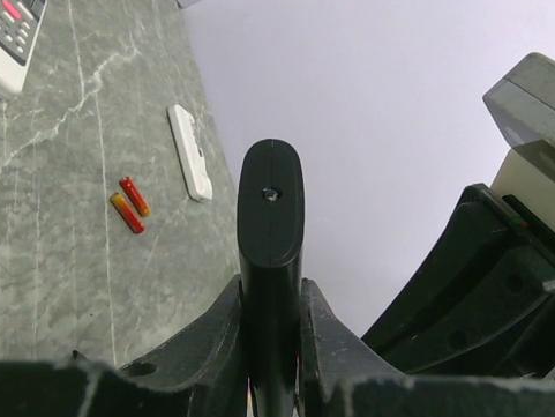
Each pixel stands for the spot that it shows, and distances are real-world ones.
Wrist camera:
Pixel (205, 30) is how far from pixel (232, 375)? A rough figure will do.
About 889 mm.
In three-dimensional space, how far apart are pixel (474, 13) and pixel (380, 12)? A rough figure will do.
About 162 mm.
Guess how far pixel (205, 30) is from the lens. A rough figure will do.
About 883 mm.
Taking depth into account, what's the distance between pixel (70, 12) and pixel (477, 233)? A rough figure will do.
About 448 mm.
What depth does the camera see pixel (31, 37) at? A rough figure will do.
About 354 mm.
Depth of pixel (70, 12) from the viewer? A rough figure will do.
About 460 mm.
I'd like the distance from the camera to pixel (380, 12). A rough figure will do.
About 817 mm.
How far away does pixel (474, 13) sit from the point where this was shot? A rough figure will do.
About 783 mm.
